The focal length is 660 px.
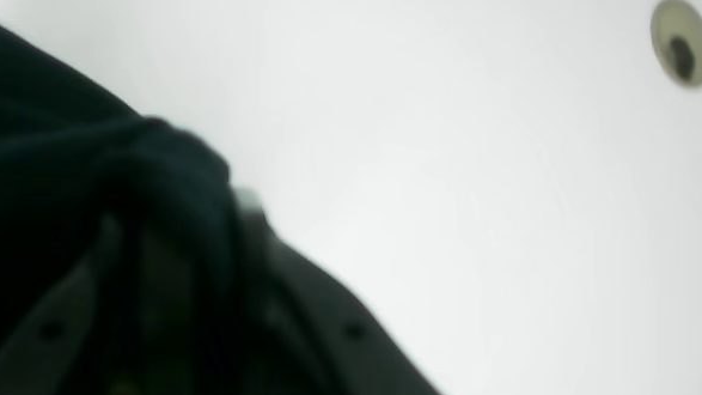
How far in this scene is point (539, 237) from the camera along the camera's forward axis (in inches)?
14.74

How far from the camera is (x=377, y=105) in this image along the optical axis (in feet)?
1.086

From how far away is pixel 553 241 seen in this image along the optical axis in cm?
38.0

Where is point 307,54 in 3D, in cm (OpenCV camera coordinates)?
(-2.1, -6.5, 31.4)

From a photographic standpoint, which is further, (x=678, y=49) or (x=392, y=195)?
(x=678, y=49)

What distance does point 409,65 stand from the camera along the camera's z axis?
348 millimetres

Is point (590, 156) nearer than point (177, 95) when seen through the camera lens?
No

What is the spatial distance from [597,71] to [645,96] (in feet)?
0.139

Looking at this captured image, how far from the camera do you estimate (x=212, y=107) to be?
279 mm

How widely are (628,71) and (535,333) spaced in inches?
7.23

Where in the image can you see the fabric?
(169, 177)

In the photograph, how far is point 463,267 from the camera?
0.340m

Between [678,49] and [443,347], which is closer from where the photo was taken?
[443,347]

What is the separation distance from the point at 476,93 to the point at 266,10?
124 millimetres

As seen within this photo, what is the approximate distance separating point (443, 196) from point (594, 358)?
127 millimetres

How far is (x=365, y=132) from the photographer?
32.3 cm

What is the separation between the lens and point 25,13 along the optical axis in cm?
24.0

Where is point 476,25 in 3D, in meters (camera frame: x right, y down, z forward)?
(0.063, -0.089, 0.382)
